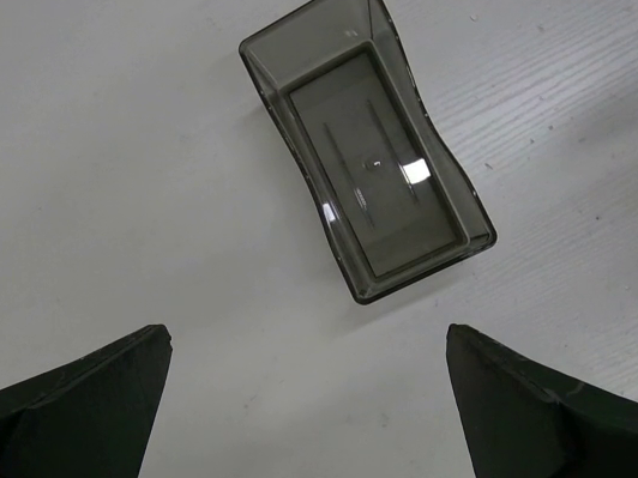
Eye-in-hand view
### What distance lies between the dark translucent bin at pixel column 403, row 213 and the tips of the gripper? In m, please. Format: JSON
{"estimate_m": 0.177}

